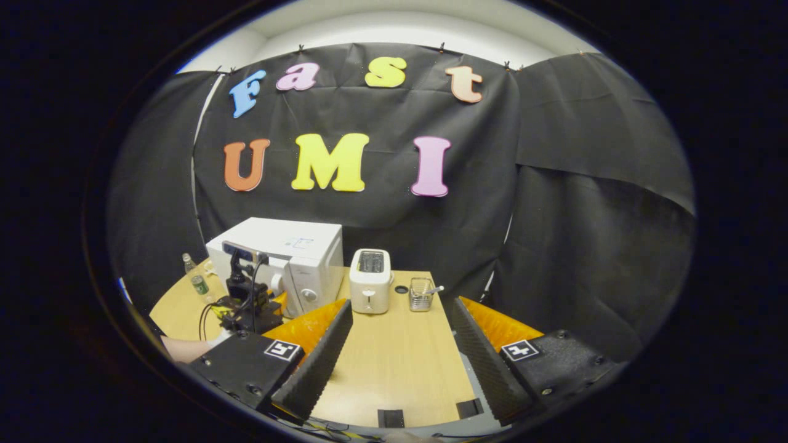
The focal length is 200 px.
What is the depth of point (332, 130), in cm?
78.3
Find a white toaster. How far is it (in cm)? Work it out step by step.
Location: (370, 265)
Edges: (349, 281), (392, 281)
Span in pixels = 392 − 349 = 43 px
Physical span ≈ 12.6 cm
Distance = focal length × physical span / span in pixels = 200 × 12.6 / 43 = 58.6 cm
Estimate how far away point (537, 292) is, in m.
0.61
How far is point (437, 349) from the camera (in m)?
0.44
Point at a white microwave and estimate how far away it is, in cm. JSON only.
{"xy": [302, 271], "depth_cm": 42.8}
